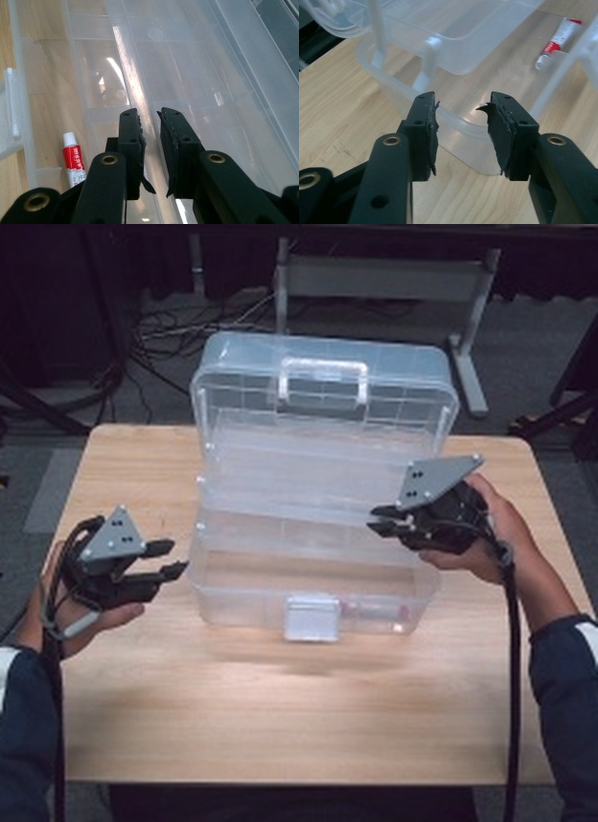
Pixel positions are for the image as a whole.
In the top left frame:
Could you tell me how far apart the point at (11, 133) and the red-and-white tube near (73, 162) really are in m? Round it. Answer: 0.09 m.
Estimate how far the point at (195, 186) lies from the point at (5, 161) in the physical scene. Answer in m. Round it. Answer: 0.23 m.
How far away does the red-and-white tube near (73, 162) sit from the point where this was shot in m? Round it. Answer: 0.22 m.
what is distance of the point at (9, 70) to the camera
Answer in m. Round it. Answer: 0.16 m.
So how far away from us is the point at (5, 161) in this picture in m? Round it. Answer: 0.22 m.
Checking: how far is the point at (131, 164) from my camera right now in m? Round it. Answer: 0.08 m.
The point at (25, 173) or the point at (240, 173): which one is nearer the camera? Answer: The point at (240, 173).
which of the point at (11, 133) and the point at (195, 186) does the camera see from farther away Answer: The point at (11, 133).
